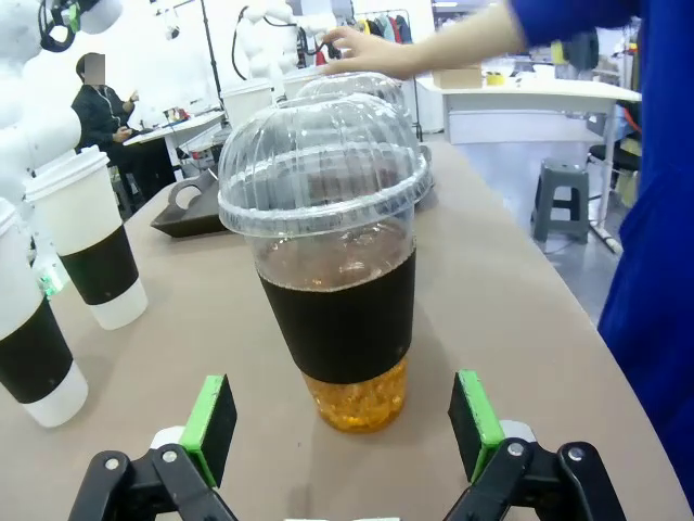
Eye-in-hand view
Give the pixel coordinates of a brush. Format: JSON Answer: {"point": null}
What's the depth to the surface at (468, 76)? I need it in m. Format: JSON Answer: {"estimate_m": 1.46}
